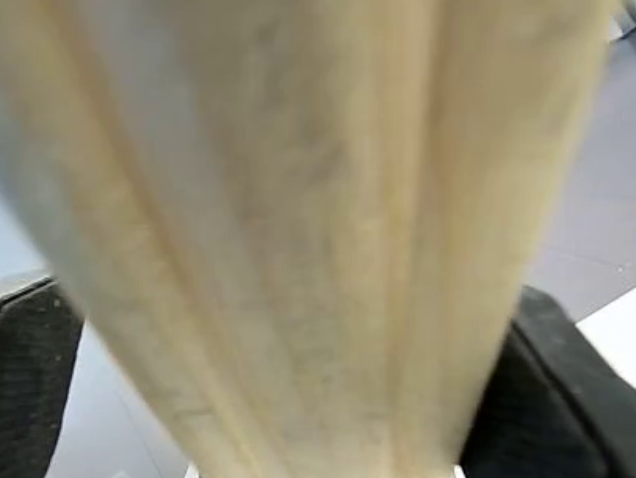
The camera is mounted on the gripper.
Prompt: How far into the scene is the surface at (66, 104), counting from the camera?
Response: 1.9 inches

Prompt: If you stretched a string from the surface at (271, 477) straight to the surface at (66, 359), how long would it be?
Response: 1.6 inches

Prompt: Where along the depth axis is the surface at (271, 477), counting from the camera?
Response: 2.8 inches

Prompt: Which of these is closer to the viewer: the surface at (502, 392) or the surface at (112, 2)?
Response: The surface at (112, 2)

